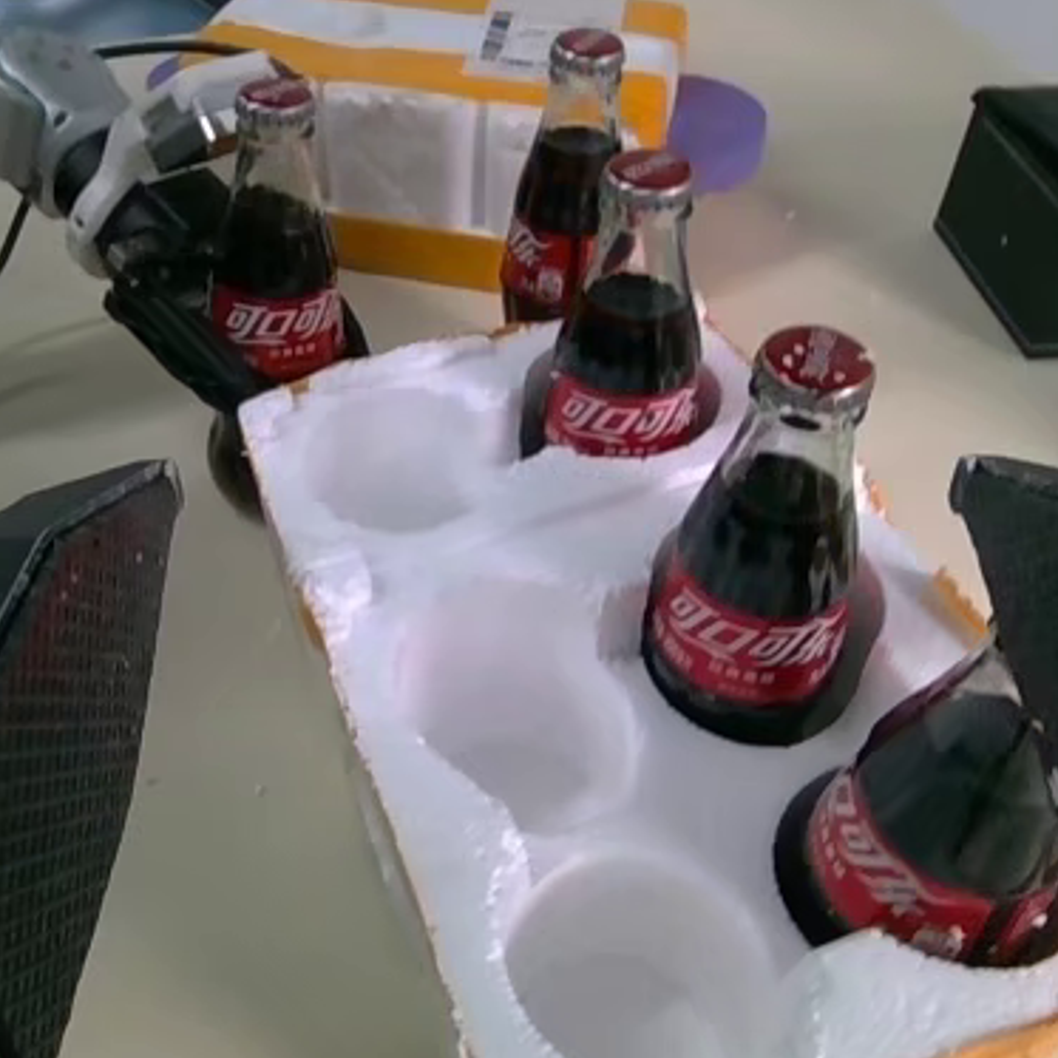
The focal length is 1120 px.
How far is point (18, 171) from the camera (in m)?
0.445
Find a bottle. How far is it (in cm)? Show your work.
Pixel: (753, 574)
Opposite edges: (677, 529), (855, 539)
Apparent span = sqrt((855 - 677)**2 + (539 - 529)**2) = 178 px
Actual span ~ 4.5 cm
Depth = focal length * actual span / apparent span = 1120 * 4.5 / 178 = 28.3 cm
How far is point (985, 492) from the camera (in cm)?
9.9
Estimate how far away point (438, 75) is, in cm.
55.5
